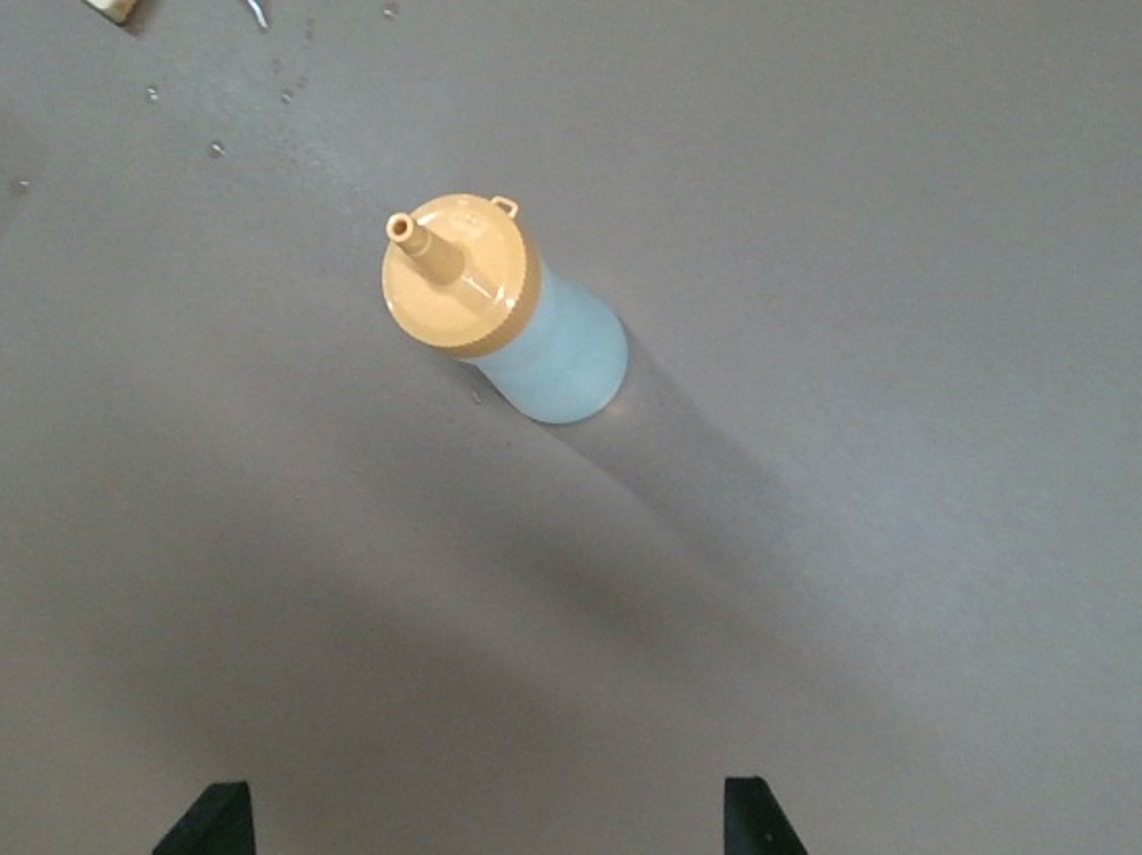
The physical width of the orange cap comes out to 54 mm.
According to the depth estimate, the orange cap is 264 mm from the camera.
